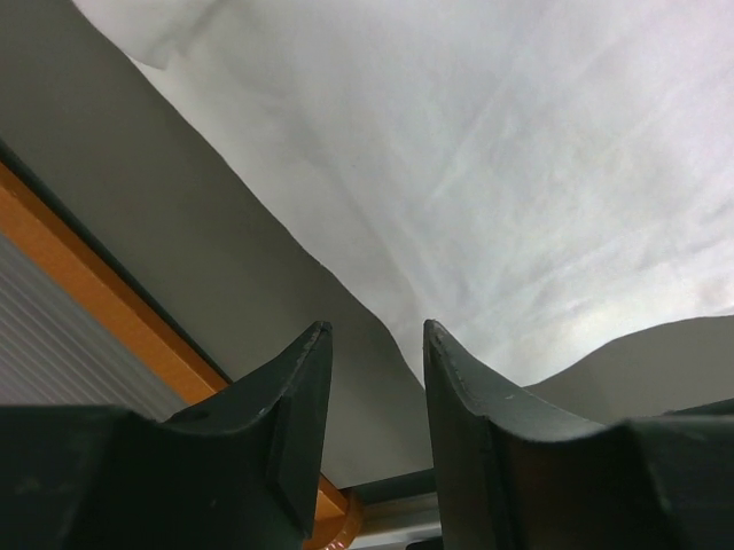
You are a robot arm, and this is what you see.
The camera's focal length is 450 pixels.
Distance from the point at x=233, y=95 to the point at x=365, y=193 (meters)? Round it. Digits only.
0.05
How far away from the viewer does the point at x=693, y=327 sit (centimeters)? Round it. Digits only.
15
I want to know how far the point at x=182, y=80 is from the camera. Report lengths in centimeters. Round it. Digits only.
14
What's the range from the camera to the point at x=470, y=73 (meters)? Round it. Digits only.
0.12
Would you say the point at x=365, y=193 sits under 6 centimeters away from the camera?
No
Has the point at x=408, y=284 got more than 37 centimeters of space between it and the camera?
No
